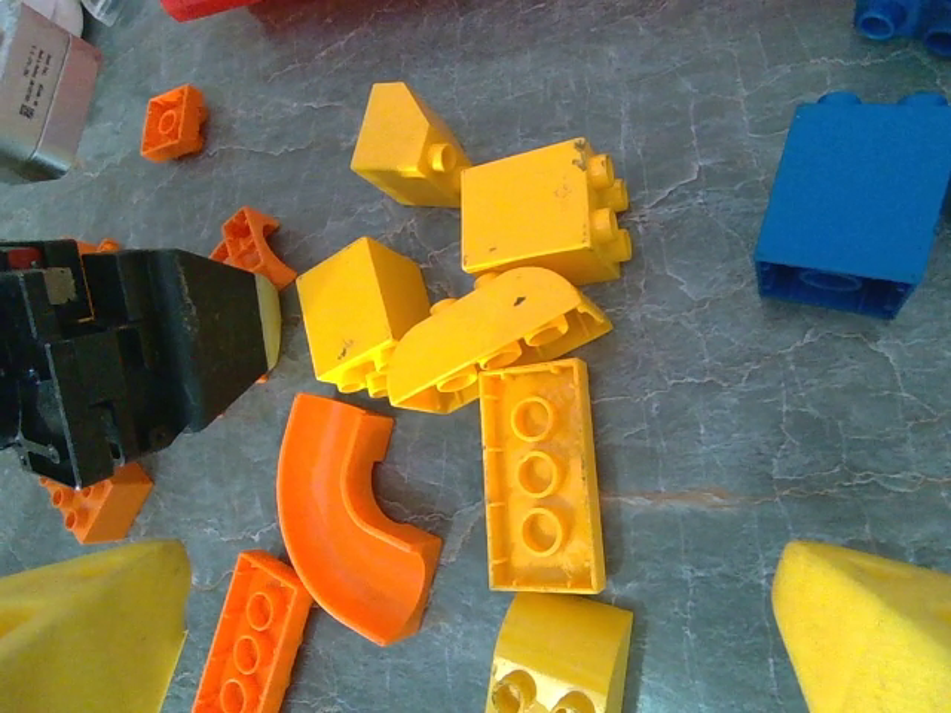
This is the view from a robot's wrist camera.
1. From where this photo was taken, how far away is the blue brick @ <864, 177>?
123 millimeters
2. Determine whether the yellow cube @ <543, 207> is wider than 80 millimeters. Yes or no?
No
